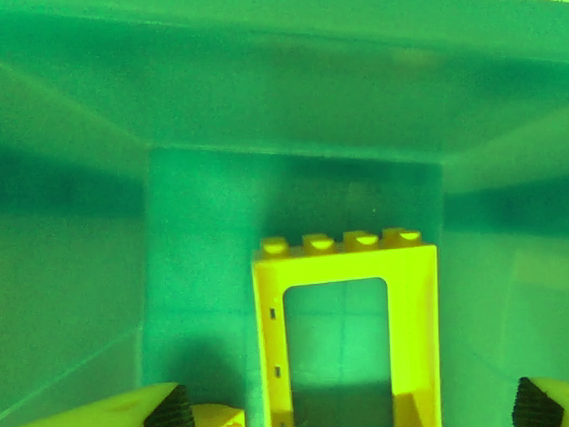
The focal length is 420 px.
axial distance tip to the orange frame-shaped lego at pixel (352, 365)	7.5 cm
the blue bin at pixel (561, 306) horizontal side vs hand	Right
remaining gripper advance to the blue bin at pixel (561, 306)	2.8 cm
